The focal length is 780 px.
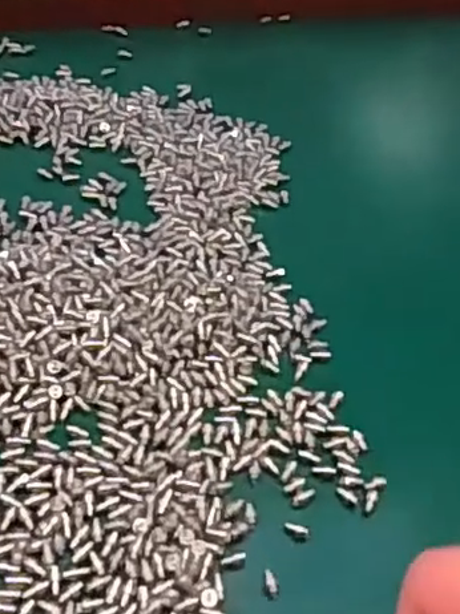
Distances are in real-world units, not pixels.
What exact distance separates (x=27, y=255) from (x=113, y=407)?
0.325 ft

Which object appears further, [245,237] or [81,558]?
[245,237]

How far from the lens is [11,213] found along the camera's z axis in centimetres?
42.1

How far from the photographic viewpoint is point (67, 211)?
16.78 inches

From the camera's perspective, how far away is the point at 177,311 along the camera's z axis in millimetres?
383

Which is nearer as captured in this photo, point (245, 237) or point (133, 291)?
point (133, 291)

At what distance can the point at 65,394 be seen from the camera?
1.140 ft

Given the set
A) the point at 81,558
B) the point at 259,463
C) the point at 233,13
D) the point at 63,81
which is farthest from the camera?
the point at 233,13

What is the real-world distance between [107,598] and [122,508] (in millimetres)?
34

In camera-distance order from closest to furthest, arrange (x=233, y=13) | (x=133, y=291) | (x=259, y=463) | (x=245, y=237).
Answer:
(x=259, y=463) → (x=133, y=291) → (x=245, y=237) → (x=233, y=13)

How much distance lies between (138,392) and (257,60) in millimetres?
477

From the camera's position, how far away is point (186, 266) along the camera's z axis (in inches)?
16.11

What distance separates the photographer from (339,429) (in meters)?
0.35

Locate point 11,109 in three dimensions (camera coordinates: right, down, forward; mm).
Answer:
(-135, -122, 473)

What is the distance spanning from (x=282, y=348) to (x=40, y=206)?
156 mm

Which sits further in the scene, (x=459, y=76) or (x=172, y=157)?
(x=459, y=76)

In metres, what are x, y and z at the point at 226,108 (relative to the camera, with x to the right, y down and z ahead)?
(-0.003, -0.197, 0.758)

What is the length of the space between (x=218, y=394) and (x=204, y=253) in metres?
0.09

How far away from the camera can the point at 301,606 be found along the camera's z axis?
1.004 ft

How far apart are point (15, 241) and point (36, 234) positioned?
0.038ft

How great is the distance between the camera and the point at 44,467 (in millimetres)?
326

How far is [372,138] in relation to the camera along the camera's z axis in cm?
79.5

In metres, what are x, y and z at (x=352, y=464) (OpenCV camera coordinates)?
(0.053, 0.067, 0.344)
